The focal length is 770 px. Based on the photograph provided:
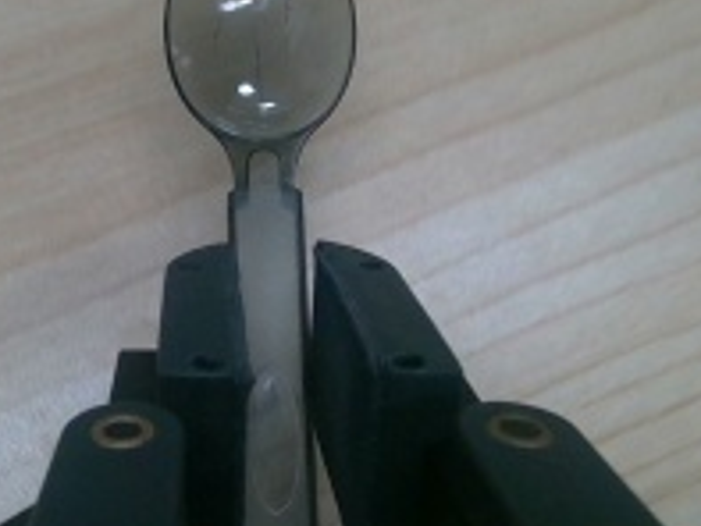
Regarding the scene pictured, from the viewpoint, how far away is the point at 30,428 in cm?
11.1

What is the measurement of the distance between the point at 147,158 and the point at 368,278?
0.185ft

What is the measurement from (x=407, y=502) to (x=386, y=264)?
0.029 meters

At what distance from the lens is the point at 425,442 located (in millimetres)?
79

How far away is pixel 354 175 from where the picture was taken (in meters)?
0.137

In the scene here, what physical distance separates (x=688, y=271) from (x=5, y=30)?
128mm

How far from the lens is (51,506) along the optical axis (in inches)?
2.27

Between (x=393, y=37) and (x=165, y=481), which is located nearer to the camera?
(x=165, y=481)

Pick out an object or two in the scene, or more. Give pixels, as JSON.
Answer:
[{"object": "clear spork", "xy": [257, 15]}]

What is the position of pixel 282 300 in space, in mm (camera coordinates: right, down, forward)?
(-9, 5, 98)

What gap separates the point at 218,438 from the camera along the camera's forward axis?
7.6 cm

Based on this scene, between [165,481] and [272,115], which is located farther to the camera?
[272,115]

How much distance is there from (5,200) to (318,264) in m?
0.061

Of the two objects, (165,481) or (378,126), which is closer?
(165,481)

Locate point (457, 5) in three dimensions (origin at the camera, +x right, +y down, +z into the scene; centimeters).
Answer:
(1.9, -4.9, 15.4)

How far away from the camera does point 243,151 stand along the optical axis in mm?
103

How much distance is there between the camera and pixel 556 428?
0.254 ft

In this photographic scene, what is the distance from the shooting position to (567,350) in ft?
0.436
